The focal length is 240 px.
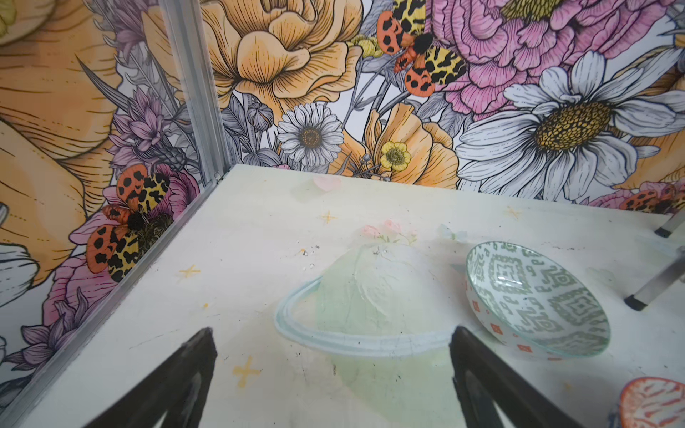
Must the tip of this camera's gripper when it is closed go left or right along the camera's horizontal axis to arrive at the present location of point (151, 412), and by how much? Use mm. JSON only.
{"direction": "left", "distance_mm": 45}

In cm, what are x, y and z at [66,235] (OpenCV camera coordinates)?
(-27.9, 2.9, 25.1)

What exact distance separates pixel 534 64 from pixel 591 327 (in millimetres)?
345

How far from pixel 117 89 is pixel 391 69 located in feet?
1.231

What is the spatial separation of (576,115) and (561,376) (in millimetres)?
383

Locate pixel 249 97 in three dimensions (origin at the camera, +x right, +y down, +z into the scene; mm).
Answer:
(-152, -184, 436)

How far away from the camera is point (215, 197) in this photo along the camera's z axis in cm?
39.7

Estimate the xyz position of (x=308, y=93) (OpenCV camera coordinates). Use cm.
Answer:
(-4.4, -18.4, 42.4)

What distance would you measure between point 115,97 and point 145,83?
53 mm

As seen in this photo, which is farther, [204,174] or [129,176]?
[204,174]

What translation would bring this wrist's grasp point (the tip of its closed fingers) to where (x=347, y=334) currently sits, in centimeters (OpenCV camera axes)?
(1.5, 7.2, 15.1)

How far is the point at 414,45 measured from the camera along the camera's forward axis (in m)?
0.368

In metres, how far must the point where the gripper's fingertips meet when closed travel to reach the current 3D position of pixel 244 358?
0.172

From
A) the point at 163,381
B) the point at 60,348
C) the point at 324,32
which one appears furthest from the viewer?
the point at 324,32

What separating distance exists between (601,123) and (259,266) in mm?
583

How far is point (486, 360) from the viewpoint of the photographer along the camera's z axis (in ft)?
0.252

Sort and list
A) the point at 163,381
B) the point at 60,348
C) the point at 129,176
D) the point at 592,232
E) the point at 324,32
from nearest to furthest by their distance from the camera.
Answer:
1. the point at 163,381
2. the point at 60,348
3. the point at 129,176
4. the point at 324,32
5. the point at 592,232

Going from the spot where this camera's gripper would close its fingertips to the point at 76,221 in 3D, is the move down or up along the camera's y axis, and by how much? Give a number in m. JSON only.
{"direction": "up", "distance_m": 0.035}

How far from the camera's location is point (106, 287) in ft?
0.977

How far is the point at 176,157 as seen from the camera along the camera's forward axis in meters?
0.402

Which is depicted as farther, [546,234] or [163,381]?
[546,234]

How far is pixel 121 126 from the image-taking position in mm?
298

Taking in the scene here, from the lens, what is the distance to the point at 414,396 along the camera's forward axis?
0.687 feet

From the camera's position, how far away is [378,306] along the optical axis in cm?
27.0

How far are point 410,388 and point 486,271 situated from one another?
158 mm

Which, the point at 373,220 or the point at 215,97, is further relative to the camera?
the point at 215,97

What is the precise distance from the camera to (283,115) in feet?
1.475
